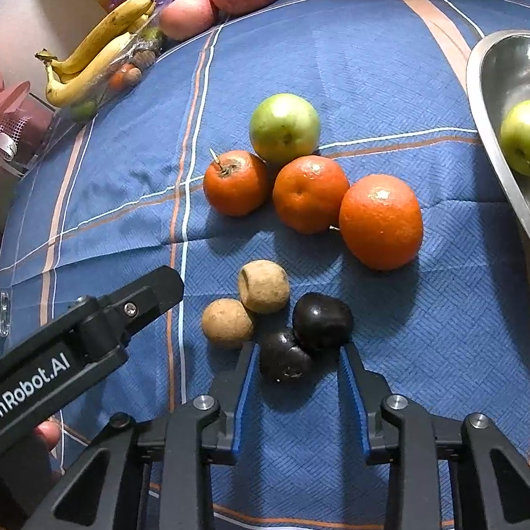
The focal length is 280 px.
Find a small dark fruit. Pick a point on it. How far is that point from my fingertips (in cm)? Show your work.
Where the fingertips would meet: at (298, 355), depth ≈ 12.9 cm
Small dark fruit: at (321, 319), depth ≈ 11.4 cm
Forward = object depth - fingertip depth = 11.4 - 12.9 = -1.5 cm
Right of the fingertips ≈ 0.9 cm
Down from the fingertips ≈ -2.0 cm
Straight-line distance = sqrt(forward^2 + right^2 + down^2) = sqrt((-1.5)^2 + 0.9^2 + (-2.0)^2) = 2.7 cm
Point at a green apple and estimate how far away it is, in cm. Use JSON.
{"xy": [283, 125], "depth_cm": 11.6}
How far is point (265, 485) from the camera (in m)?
0.12
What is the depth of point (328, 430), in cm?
11.9
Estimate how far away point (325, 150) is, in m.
0.14
